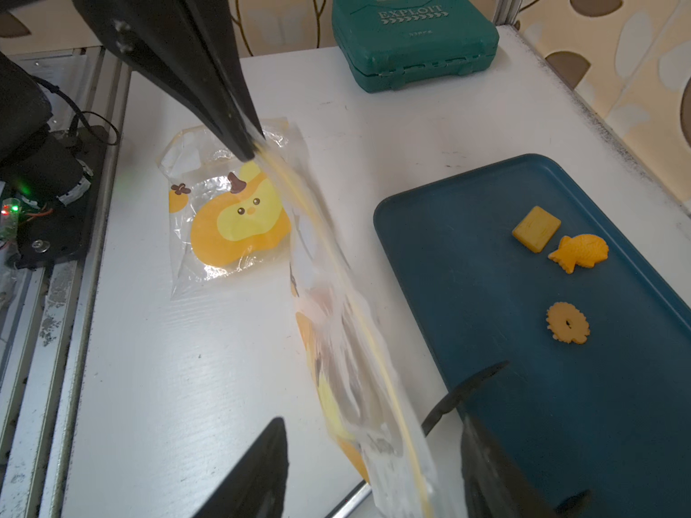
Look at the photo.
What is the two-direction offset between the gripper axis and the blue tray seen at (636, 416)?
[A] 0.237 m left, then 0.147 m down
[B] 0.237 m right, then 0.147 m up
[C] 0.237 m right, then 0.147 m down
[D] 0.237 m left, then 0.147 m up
C
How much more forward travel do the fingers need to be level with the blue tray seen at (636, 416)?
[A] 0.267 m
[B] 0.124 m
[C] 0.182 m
B
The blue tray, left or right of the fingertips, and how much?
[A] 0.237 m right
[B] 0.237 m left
A
